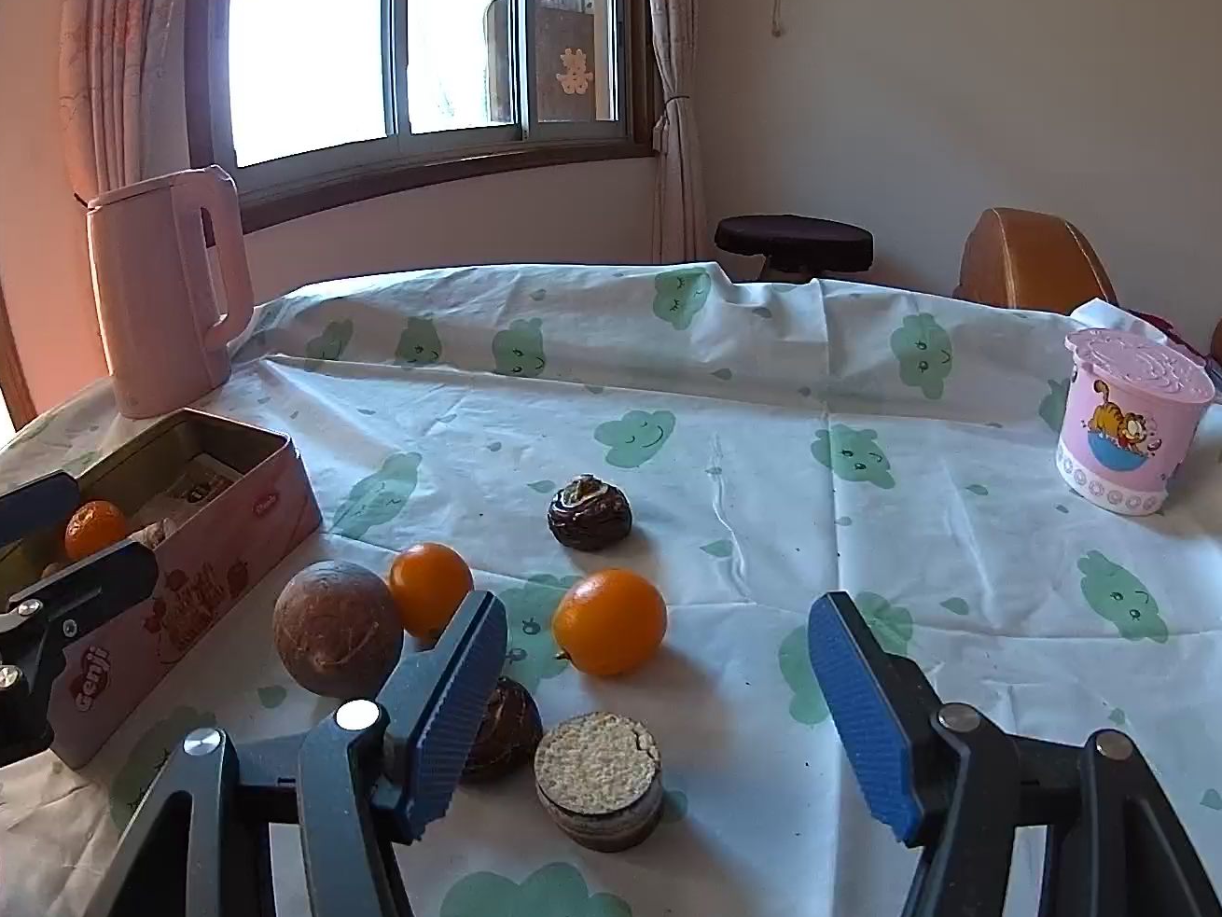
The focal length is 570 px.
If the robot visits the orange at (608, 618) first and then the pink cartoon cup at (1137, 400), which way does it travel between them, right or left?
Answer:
Right
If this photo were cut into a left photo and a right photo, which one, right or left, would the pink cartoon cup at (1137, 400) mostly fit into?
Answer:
Right
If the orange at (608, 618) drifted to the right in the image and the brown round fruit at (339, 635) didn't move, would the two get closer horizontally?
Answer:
No
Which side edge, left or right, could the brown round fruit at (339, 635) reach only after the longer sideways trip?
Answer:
Right
